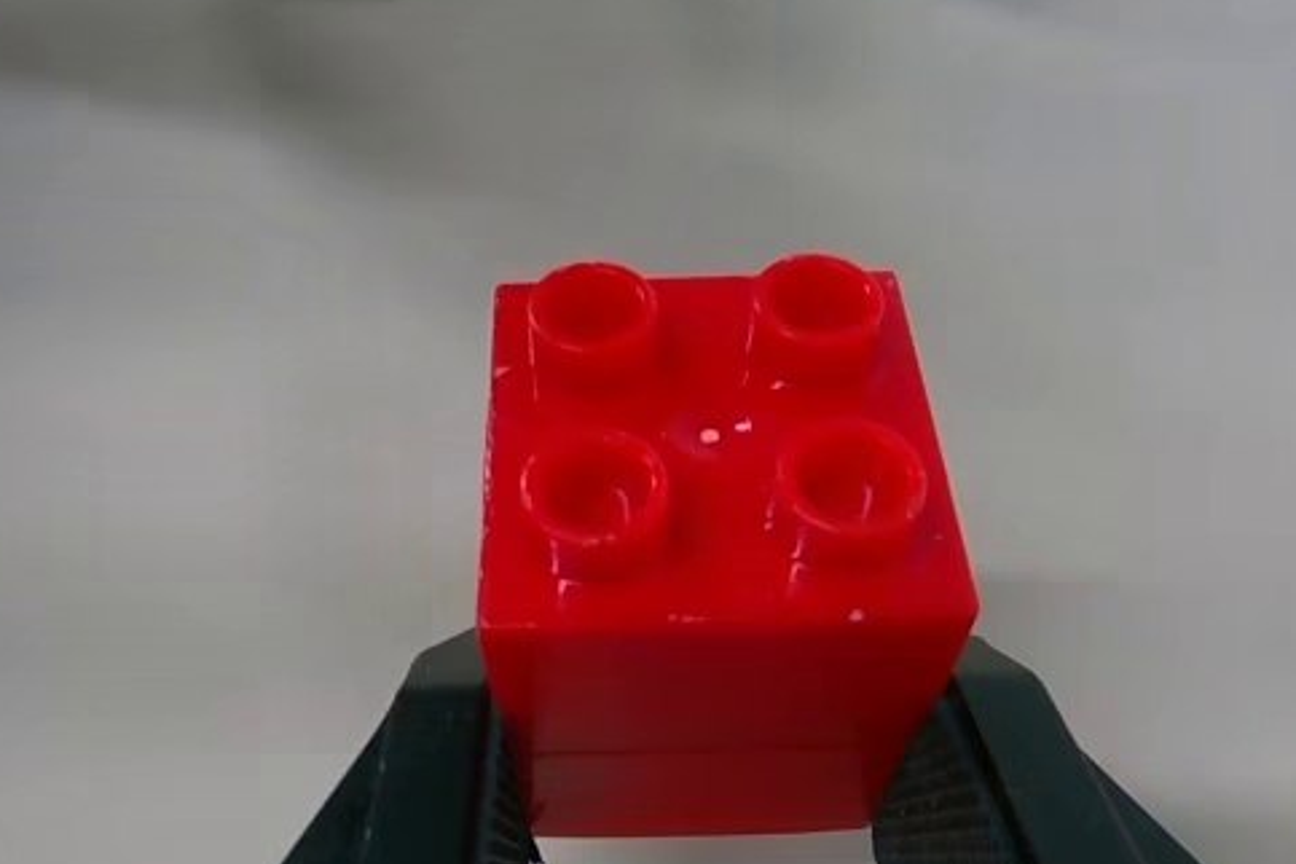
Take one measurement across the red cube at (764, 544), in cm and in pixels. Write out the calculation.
Physical size ≈ 3.1 cm
Endpoints: (484, 555), (961, 537)
Apparent size = √((961 - 484)² + (555 - 537)²) = 477 px
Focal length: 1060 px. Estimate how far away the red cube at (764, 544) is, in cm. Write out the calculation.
Depth = focal length · physical size / apparent size = 1060 · 3.1 / 477 = 6.9 cm
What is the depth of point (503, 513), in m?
0.072
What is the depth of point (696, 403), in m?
0.076
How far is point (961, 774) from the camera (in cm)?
7.0
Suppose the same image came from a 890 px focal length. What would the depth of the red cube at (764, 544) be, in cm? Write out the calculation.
Depth = focal length · physical size / apparent size = 890 · 3.1 / 477 = 5.8 cm
